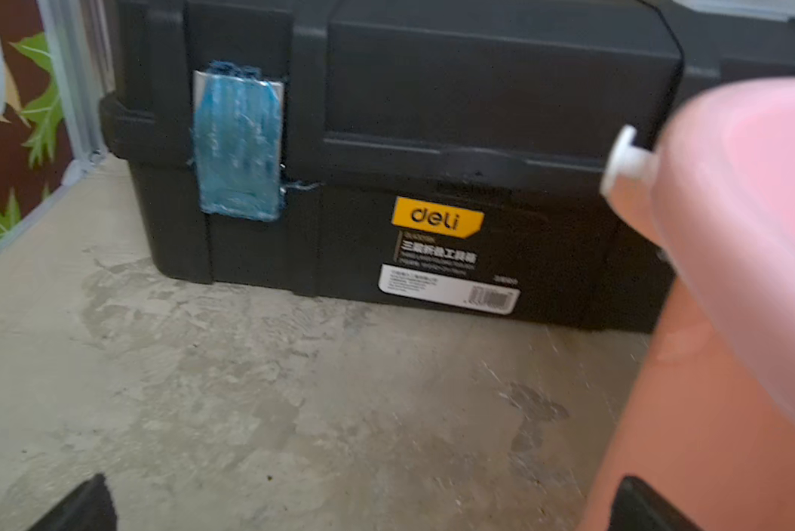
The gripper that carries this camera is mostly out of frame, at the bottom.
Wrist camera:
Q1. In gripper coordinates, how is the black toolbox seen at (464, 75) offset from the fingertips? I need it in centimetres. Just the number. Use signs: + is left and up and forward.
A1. (-5, 4, 19)

